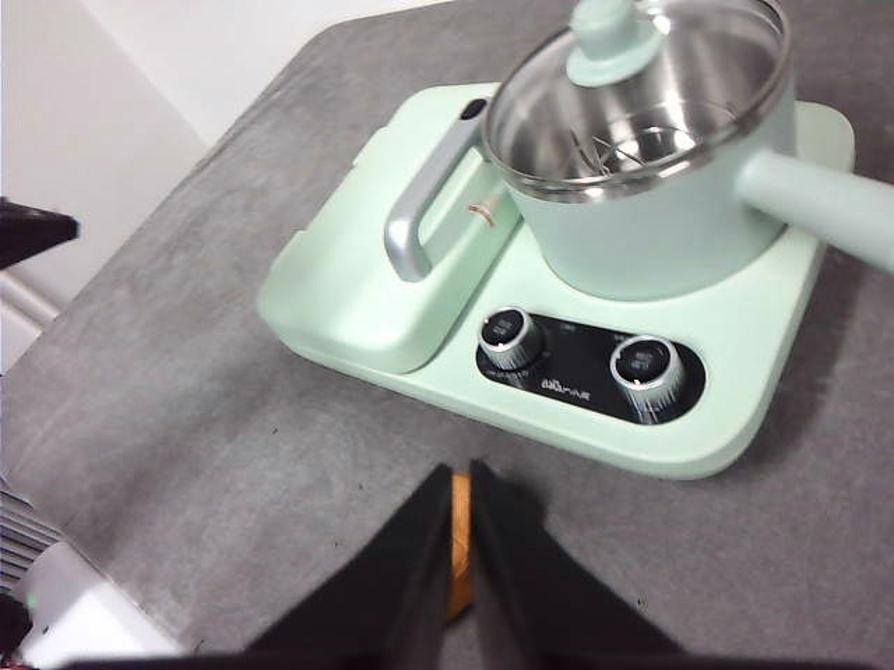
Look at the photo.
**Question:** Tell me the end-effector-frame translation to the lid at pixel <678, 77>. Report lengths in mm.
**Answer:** right: 113, up: 77 and forward: 249

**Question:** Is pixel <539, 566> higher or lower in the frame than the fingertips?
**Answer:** lower

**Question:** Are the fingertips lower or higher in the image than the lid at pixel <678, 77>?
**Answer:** lower

